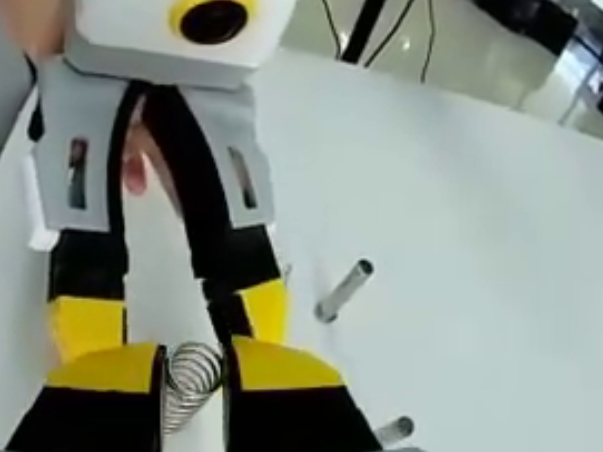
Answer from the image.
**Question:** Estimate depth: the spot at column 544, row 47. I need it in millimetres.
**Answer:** The spot at column 544, row 47 sits about 4287 millimetres away.

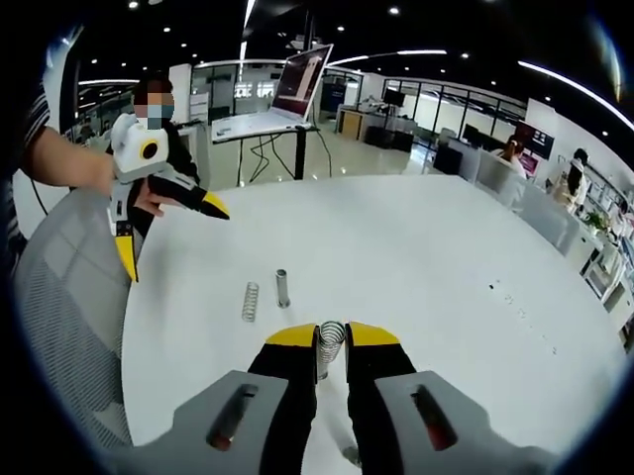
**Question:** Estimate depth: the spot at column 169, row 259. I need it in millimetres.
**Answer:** The spot at column 169, row 259 sits about 279 millimetres away.

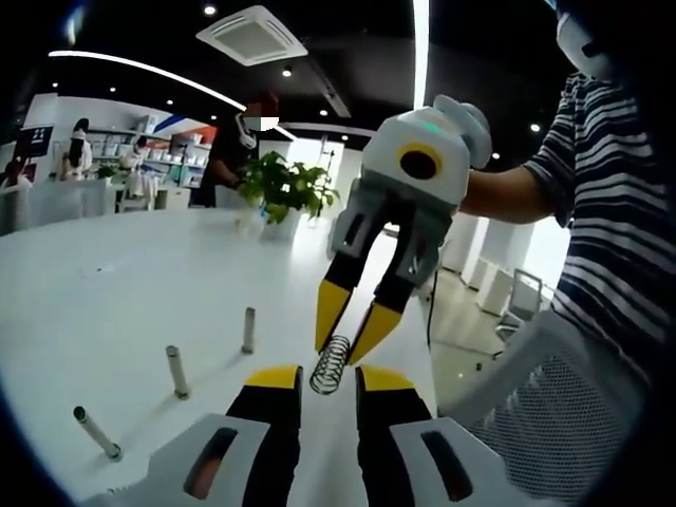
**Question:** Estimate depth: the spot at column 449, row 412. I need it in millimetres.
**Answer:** The spot at column 449, row 412 sits about 188 millimetres away.

